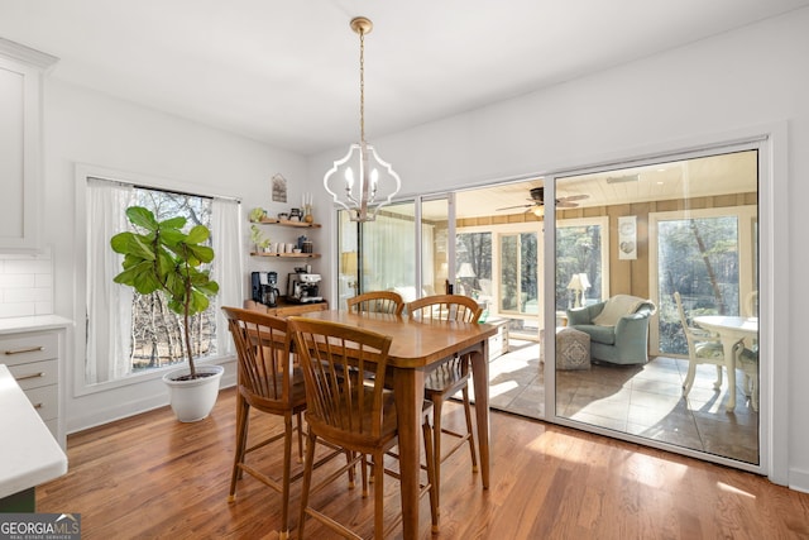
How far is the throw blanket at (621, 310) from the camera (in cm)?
271.9
